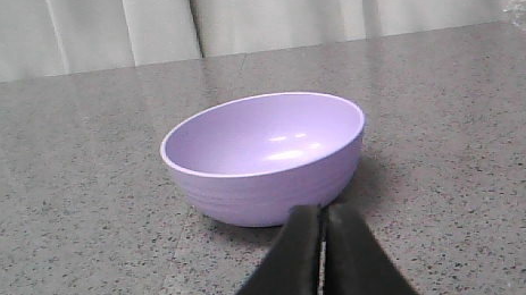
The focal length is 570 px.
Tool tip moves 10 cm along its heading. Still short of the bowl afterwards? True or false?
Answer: True.
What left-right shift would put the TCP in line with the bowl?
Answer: 5.3 cm to the left.
